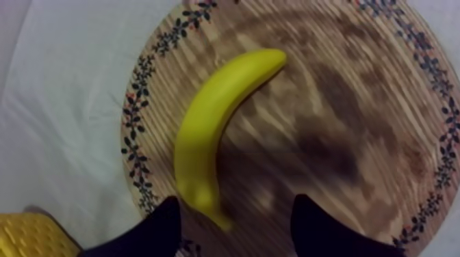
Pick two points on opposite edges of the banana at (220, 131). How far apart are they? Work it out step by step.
Real size ≈ 14.3 cm
Edges: (195, 209), (246, 52)
Apparent size = sqrt((246 - 195)^2 + (209 - 52)^2) = 165 px
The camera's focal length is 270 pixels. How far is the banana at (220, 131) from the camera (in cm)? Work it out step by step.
Depth = focal length * real size / apparent size = 270 * 14.3 / 165 = 23.4 cm
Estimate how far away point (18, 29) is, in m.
0.30
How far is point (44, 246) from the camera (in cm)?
23.8
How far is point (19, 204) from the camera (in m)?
0.33
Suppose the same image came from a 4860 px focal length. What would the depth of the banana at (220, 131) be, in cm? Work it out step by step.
Depth = focal length * real size / apparent size = 4860 * 14.3 / 165 = 421.2 cm
